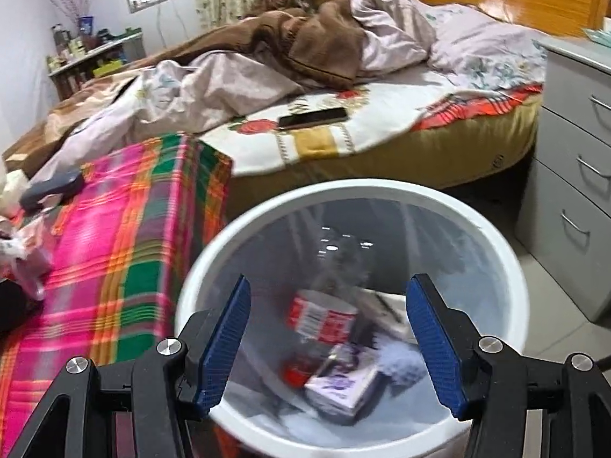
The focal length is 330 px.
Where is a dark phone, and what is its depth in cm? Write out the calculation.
Location: (331, 115)
Endpoints: (278, 123), (347, 113)
Size in the image = √((347 − 278)² + (123 − 113)²) = 70 px
Real size ≈ 15.6 cm
Depth = focal length × real size / size in the image = 330 × 15.6 / 70 = 73.5 cm
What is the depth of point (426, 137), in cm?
64.6
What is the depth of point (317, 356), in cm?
29.2
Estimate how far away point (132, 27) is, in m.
2.08
